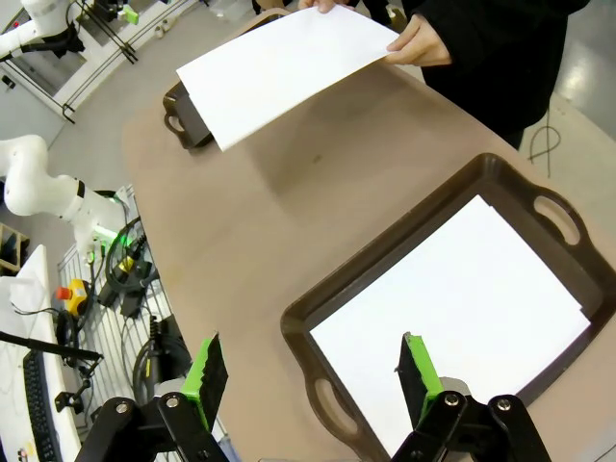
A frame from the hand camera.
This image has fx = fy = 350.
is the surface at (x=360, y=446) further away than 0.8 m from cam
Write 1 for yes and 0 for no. 0
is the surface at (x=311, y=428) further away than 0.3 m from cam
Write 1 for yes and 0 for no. 1
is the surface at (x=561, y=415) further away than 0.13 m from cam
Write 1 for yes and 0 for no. 1
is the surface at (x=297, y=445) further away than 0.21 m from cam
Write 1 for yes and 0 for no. 1
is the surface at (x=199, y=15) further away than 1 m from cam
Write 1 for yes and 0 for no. 1
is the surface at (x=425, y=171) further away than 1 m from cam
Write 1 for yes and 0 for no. 0
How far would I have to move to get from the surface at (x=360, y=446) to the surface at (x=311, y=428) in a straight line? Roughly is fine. 0.08 m
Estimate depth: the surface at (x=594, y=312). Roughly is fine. 0.32 m
